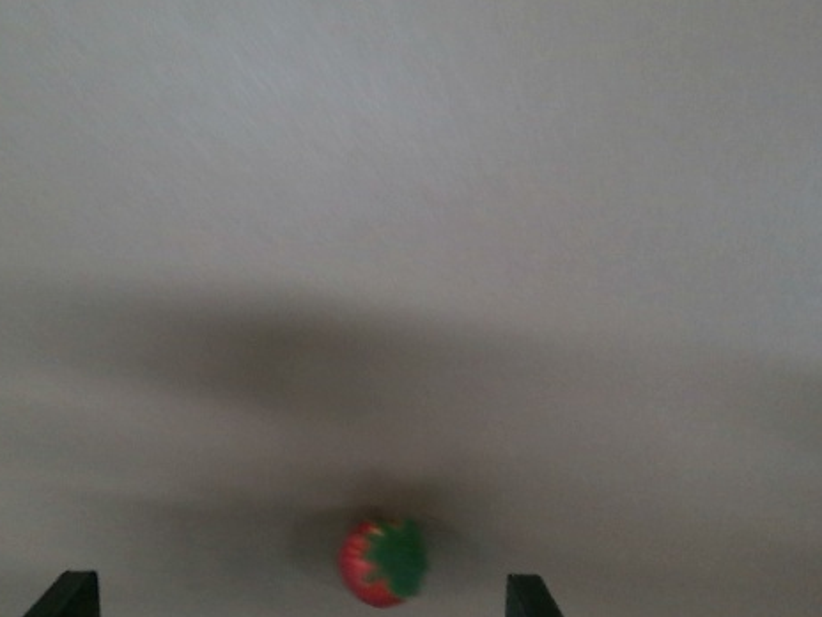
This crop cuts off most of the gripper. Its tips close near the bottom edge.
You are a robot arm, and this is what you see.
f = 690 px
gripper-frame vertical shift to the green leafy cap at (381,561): down by 25 mm
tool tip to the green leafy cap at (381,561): 79 mm
